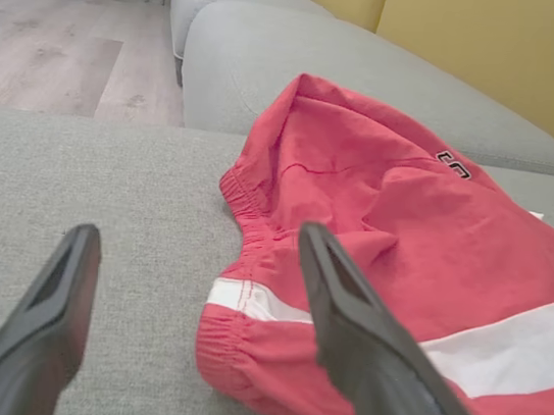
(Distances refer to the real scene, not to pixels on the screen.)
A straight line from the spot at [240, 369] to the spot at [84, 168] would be 20.9 cm long.
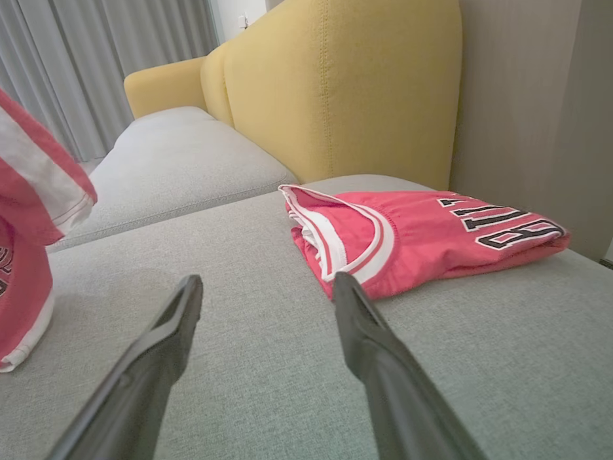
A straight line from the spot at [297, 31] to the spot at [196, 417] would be 65.1 cm long.
